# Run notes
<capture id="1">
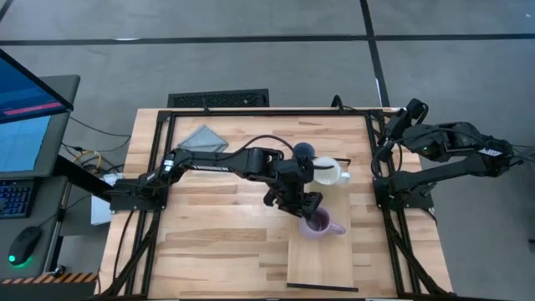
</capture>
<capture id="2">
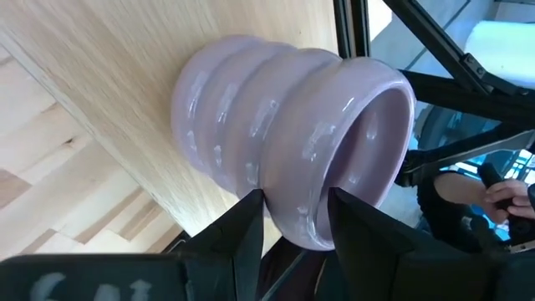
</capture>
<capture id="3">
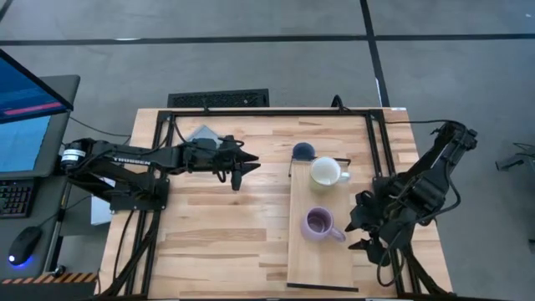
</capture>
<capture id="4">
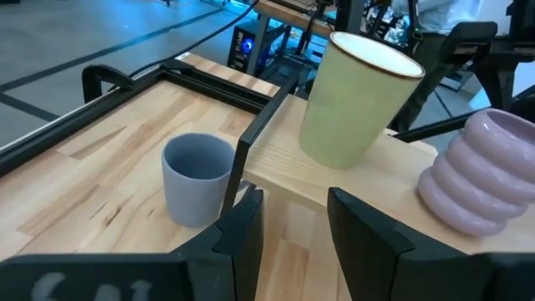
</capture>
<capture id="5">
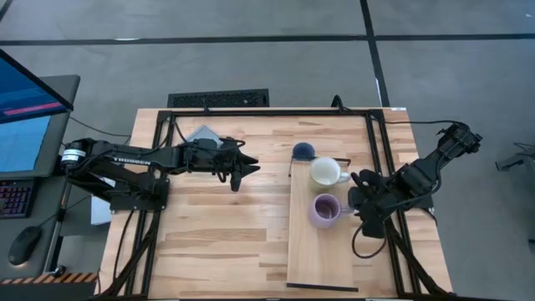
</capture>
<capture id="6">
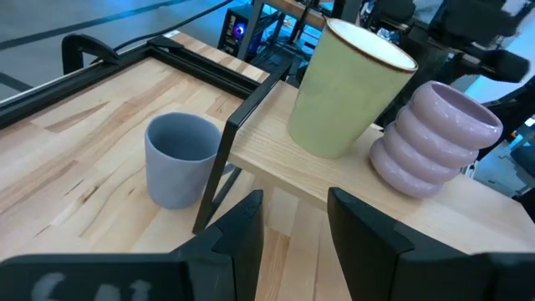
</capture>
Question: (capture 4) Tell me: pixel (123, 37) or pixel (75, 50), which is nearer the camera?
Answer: Pixel (75, 50)

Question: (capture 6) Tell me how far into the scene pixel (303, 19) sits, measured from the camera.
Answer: About 1700 millimeters

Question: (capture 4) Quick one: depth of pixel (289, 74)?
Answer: About 2548 millimeters

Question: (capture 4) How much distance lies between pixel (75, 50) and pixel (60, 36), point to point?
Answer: About 278 millimeters

